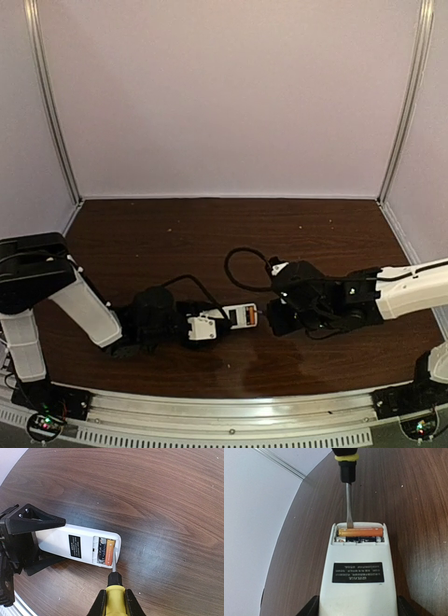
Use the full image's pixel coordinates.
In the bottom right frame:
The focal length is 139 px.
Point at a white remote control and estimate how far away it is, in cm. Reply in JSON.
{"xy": [358, 593], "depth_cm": 8.6}
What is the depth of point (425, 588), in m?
0.092
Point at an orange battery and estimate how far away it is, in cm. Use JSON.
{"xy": [361, 531], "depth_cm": 13.0}
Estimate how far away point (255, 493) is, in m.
0.518
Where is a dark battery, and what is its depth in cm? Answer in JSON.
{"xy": [358, 539], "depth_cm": 12.5}
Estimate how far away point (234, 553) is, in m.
0.399
